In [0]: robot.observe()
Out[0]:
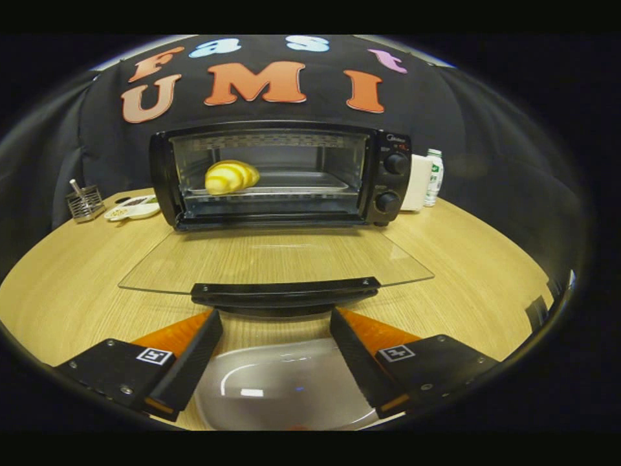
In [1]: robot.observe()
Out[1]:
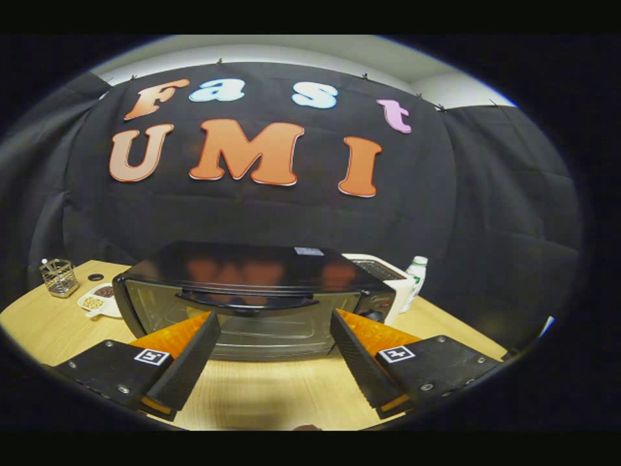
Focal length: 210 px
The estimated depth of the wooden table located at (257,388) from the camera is 21.7 cm.
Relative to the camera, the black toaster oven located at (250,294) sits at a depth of 23.1 cm.
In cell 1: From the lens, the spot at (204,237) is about 64.0 cm away.
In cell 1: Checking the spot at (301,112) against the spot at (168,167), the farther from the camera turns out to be the spot at (301,112).
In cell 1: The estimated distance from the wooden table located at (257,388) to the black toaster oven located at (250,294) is 18.4 cm.
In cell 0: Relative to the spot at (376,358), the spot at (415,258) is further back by 18.4 cm.
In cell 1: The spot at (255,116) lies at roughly 62.0 cm from the camera.
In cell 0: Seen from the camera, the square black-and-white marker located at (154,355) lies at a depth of 5.5 cm.
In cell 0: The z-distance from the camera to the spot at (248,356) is 11.9 cm.
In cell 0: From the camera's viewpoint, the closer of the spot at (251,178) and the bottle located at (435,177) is the spot at (251,178).
